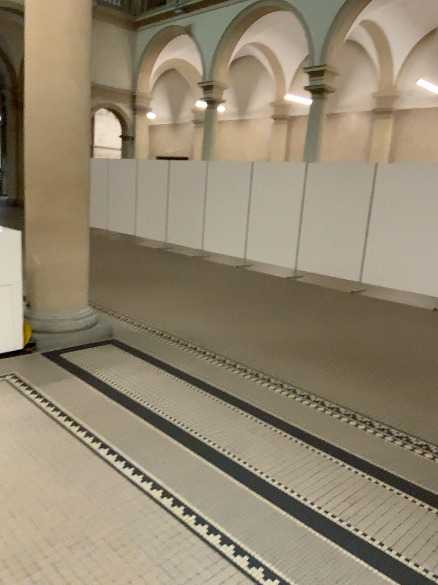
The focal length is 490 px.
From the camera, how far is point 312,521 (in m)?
2.21

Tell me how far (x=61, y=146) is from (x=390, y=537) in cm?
355

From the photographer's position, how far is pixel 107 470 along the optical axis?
2.48 metres

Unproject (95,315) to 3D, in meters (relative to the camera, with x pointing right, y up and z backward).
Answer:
(-1.20, -0.24, -4.71)

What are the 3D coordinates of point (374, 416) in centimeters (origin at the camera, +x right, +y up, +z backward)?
(105, -85, -331)

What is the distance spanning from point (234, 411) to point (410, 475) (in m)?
1.14

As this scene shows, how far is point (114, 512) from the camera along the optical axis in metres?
2.18

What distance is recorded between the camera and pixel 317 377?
397 centimetres

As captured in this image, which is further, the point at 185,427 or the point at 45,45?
the point at 45,45

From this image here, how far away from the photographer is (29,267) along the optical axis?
163 inches

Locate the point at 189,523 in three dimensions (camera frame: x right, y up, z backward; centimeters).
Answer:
(-13, -102, -214)

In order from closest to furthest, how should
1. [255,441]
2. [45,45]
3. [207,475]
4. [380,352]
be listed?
[207,475] < [255,441] < [45,45] < [380,352]

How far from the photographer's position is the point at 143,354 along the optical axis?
419cm

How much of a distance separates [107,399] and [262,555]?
1.62 meters

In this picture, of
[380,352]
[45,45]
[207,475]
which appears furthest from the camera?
[380,352]

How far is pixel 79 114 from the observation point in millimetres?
3971

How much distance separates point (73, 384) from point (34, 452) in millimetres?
889

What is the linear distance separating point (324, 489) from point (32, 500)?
4.60 feet

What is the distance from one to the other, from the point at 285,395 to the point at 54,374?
171 centimetres

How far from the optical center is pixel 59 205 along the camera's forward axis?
13.4ft

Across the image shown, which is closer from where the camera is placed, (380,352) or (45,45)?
(45,45)

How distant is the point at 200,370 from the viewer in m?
3.95
